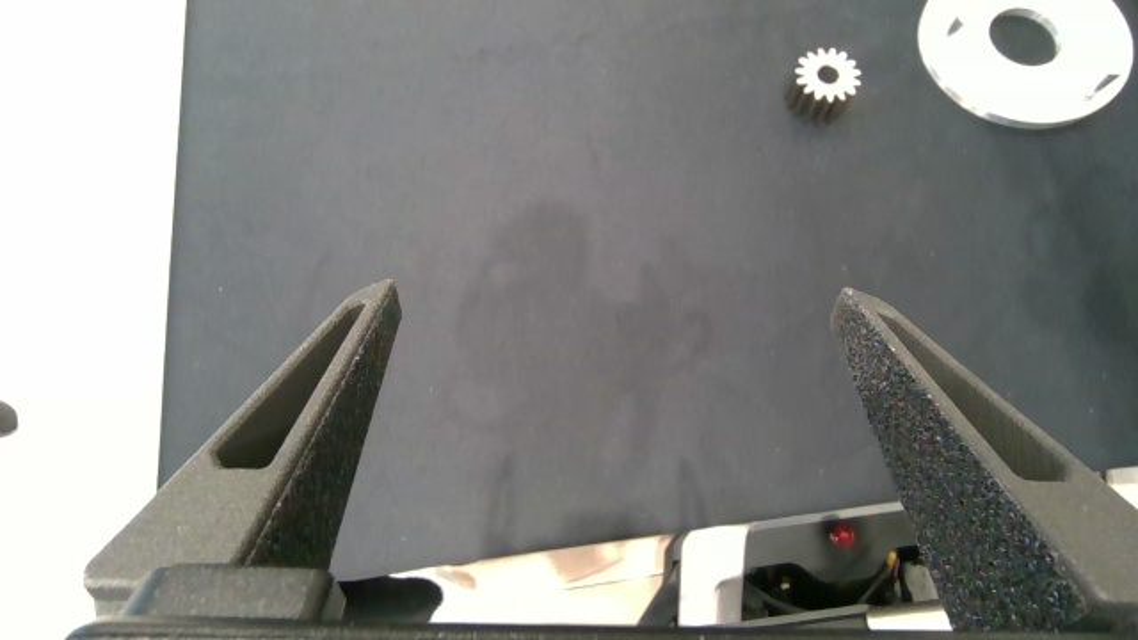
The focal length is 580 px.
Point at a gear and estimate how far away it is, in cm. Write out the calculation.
Pixel: (824, 82)
Edges: (811, 117), (837, 53)
Size in pixels = √((837 - 811)² + (117 - 53)²) = 69 px
Actual size ≈ 4.4 cm
Distance = focal length × actual size / size in pixels = 580 × 4.4 / 69 = 37.0 cm
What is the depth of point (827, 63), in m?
0.387
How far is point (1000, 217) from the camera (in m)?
0.382
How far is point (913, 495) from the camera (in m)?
0.096
